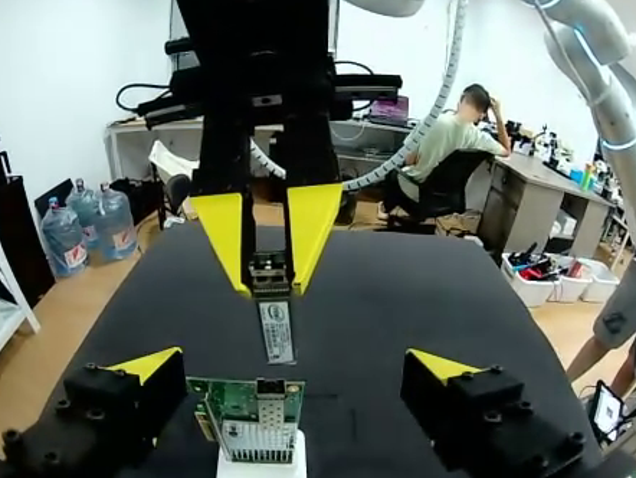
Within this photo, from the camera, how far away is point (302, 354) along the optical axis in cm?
34.1

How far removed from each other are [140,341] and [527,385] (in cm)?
50.9

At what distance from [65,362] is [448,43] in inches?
144.92

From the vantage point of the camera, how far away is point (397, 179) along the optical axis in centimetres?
179.6

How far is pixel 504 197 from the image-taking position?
5.540 feet

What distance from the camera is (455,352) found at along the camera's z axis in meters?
0.356

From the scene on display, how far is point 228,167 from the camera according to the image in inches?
5.18

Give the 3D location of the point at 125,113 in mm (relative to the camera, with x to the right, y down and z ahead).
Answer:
(-1810, -1227, 2291)

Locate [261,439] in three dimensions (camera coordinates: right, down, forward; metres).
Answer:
(-0.037, 0.140, 0.174)

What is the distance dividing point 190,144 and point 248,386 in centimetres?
305.9

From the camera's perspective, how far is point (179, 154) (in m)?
2.812

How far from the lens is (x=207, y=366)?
0.309 metres

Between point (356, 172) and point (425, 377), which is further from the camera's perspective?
point (356, 172)

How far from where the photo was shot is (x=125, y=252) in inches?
66.14

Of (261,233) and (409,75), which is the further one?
(409,75)

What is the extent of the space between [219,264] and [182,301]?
10.3 centimetres

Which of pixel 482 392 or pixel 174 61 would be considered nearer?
pixel 482 392

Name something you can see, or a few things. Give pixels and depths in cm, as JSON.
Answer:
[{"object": "optical module", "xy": [275, 324], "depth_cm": 12.5}]
